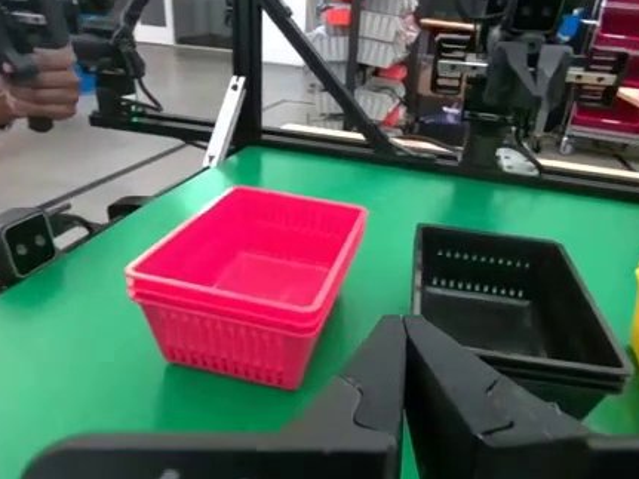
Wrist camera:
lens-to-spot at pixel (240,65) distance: 70.3 cm
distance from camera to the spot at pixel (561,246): 34.0 cm
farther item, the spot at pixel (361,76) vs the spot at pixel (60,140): the spot at pixel (60,140)
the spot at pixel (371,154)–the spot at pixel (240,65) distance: 22.6 cm
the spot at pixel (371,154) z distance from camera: 70.6 cm
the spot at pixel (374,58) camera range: 229.9 cm
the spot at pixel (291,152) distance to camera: 73.8 cm
